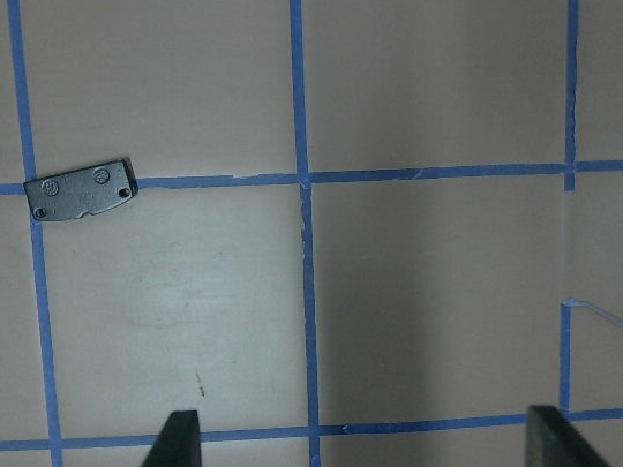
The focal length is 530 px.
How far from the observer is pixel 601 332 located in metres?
0.505

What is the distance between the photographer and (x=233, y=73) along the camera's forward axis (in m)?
0.466

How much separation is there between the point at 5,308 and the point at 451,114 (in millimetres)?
438

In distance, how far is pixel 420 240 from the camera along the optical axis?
19.25 inches

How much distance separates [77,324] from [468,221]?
369 mm

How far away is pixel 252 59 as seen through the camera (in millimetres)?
464

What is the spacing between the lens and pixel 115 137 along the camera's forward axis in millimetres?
470

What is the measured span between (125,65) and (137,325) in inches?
9.13

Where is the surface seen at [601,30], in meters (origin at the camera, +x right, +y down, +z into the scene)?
(0.258, -0.181, 0.469)

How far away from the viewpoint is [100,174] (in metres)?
0.465

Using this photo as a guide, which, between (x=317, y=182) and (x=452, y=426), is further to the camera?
(x=452, y=426)

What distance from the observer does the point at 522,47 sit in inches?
18.48

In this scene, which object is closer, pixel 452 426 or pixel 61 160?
pixel 61 160

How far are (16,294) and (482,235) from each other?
426mm

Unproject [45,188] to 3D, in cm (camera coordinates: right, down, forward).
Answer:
(-23.1, -3.9, 46.6)

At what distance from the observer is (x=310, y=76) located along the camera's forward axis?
0.468m

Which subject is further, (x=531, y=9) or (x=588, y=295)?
(x=588, y=295)

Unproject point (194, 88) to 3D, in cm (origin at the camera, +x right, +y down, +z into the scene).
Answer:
(-10.2, -12.7, 46.6)

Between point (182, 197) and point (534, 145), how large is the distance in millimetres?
320

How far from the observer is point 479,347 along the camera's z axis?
50.4 centimetres

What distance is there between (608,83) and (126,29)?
0.428m
